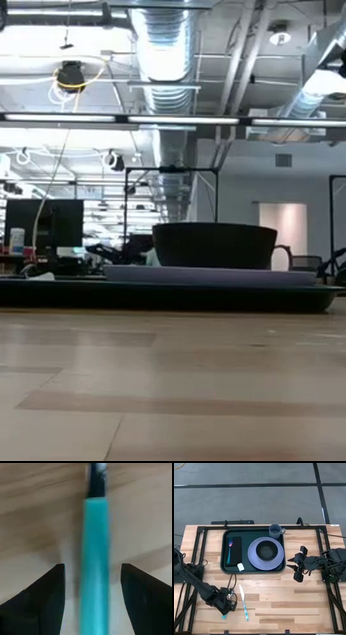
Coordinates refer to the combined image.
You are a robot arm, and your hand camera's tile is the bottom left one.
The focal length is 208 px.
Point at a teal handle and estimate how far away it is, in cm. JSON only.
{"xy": [94, 548], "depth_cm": 11.3}
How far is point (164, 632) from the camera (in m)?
0.066
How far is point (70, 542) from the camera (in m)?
0.125
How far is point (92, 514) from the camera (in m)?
0.107
